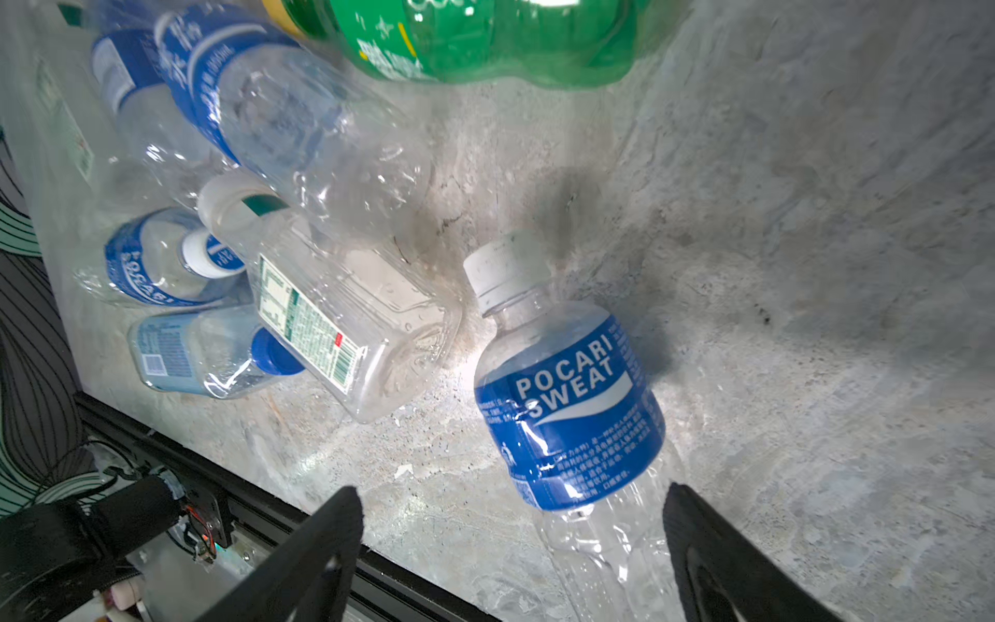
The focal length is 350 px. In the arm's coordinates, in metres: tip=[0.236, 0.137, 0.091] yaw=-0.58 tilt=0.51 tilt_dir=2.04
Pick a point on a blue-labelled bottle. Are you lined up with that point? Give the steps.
Blue-labelled bottle: pixel (568, 405)
Where the gripper would land: (537, 456)
Offset right in the image ≈ 0.008 m
Offset up in the image ≈ 0.017 m
Image right, in the arm's axes = (cos(yaw), sin(yaw)) = (cos(-0.58), sin(-0.58)) = (0.836, -0.548)
Image up, in the arm's axes = (-sin(yaw), cos(yaw)) = (0.548, 0.836)
Move = offset right × image right + offset up × image up = 0.008 × (0.836, -0.548) + 0.017 × (0.548, 0.836) = (0.016, 0.010) m
Goal = tip + move = (0.236, 0.137) + (0.016, 0.010) = (0.252, 0.147) m
Length of the move = √(0.016² + 0.010²) = 0.019 m
Lined up (within 0.02 m)? 0.019 < 0.02, so yes
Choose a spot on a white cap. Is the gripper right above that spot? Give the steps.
White cap: pixel (506, 268)
Where the gripper would land: (537, 456)
Offset right in the image ≈ -0.020 m
Offset up in the image ≈ 0.054 m
Image right, in the arm's axes = (cos(yaw), sin(yaw)) = (cos(-0.58), sin(-0.58)) = (0.836, -0.548)
Image up, in the arm's axes = (-sin(yaw), cos(yaw)) = (0.548, 0.836)
Move = offset right × image right + offset up × image up = -0.020 × (0.836, -0.548) + 0.054 × (0.548, 0.836) = (0.013, 0.056) m
Goal = tip + move = (0.236, 0.137) + (0.013, 0.056) = (0.249, 0.193) m
Length of the move = √(0.013² + 0.056²) = 0.057 m
Lined up (within 0.02 m)? 0.057 ≥ 0.02, so no
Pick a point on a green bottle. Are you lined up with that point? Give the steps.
Green bottle: pixel (551, 42)
Where the gripper would land: (537, 456)
Offset right in the image ≈ -0.005 m (as if seen from straight overhead; perspective puts the point's pixel right of the landing spot)
Offset up in the image ≈ 0.120 m
Image right, in the arm's axes = (cos(yaw), sin(yaw)) = (cos(-0.58), sin(-0.58)) = (0.836, -0.548)
Image up, in the arm's axes = (-sin(yaw), cos(yaw)) = (0.548, 0.836)
Move = offset right × image right + offset up × image up = -0.005 × (0.836, -0.548) + 0.120 × (0.548, 0.836) = (0.062, 0.103) m
Goal = tip + move = (0.236, 0.137) + (0.062, 0.103) = (0.298, 0.240) m
Length of the move = √(0.062² + 0.103²) = 0.120 m
Lined up (within 0.02 m)? 0.120 ≥ 0.02, so no
